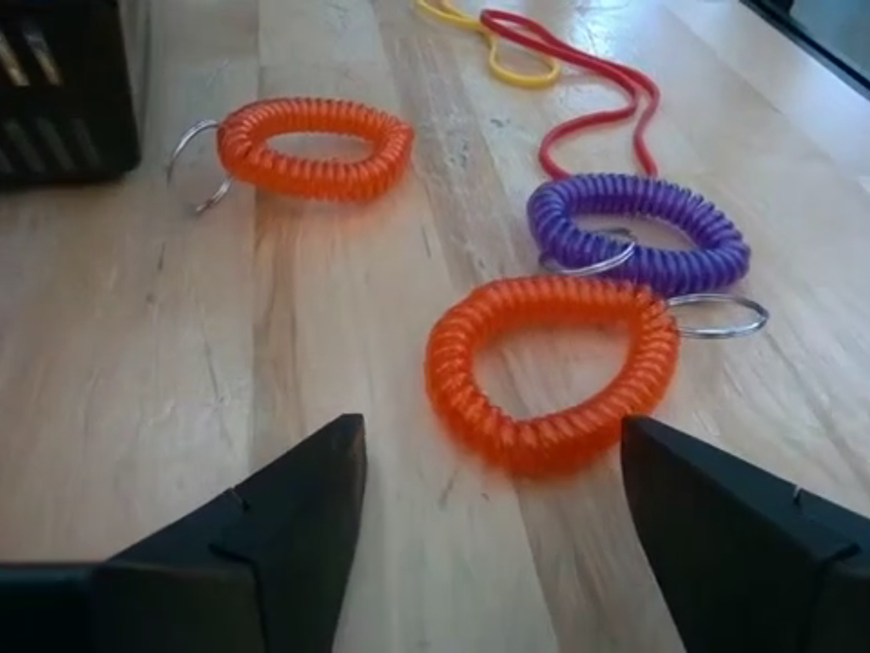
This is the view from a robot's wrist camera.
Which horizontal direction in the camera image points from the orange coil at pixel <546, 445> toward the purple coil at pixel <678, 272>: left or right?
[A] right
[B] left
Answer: A
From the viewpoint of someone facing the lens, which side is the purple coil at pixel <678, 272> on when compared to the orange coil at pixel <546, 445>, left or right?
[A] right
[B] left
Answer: B
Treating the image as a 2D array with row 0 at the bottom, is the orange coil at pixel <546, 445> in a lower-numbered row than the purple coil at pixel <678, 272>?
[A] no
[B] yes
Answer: B
